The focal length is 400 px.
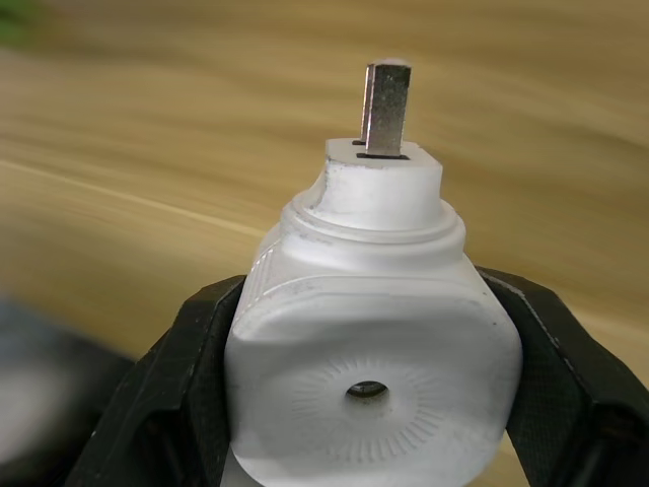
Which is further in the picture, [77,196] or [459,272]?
[77,196]

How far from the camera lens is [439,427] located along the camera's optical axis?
79 mm

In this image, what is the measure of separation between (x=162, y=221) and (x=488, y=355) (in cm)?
19.9

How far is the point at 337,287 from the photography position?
6.7cm

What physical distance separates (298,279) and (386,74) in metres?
0.040

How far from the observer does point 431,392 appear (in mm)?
75

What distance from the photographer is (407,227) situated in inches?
2.78

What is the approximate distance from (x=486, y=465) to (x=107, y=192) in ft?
0.789

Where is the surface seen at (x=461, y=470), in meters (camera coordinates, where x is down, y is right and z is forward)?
(0.048, 0.029, 0.082)

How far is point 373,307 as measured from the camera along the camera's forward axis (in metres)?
0.067

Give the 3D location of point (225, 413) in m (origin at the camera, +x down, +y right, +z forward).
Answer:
(0.032, -0.018, 0.074)

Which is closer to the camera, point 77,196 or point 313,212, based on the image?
point 313,212

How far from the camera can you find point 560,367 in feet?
0.204

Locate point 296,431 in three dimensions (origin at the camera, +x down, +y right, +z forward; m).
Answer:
(0.037, -0.005, 0.077)

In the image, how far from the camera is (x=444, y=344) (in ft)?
0.230

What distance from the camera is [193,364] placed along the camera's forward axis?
62 millimetres

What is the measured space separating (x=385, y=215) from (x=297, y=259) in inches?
0.72

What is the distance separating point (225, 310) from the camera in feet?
0.259

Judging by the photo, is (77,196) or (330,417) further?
(77,196)

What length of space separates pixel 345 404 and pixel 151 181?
0.193 metres
